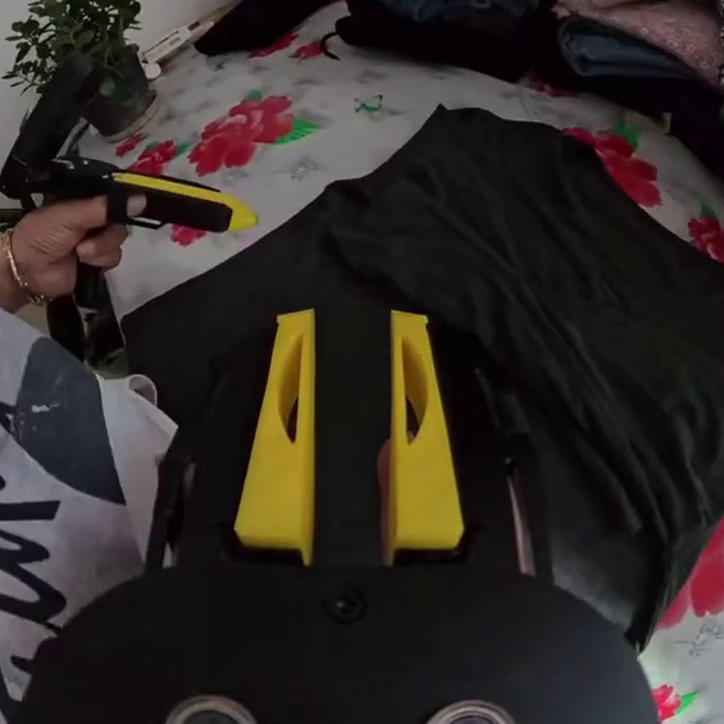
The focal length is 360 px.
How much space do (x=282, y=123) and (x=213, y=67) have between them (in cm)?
46.6

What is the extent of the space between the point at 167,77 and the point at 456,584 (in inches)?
48.74

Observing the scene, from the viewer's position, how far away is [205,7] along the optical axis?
748mm

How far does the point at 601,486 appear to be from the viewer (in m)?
0.241

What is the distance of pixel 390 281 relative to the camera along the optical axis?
34.4 centimetres

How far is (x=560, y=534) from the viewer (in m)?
0.248

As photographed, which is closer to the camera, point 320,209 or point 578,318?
point 578,318

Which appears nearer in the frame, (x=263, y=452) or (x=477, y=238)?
(x=263, y=452)

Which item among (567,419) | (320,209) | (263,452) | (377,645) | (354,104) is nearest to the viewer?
(377,645)

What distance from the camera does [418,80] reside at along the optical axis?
18.19 inches

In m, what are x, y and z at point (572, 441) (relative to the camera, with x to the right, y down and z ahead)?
(0.169, 0.066, 0.261)

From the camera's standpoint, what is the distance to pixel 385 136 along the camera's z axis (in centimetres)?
43.0

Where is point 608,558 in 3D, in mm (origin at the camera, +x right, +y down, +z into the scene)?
(199, 161, 230)

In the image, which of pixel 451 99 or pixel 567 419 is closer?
pixel 567 419

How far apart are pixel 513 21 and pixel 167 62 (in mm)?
1073

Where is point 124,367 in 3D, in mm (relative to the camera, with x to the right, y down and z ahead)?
(-300, 13, 395)

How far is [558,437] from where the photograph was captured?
0.268 metres

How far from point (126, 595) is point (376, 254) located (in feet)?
1.148

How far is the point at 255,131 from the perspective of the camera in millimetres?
502

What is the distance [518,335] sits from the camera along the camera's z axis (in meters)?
0.301

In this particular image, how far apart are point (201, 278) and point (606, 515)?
0.482 m

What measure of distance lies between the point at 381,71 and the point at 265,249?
0.406 metres

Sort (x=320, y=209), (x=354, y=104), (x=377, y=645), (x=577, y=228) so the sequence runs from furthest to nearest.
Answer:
(x=354, y=104) → (x=320, y=209) → (x=577, y=228) → (x=377, y=645)
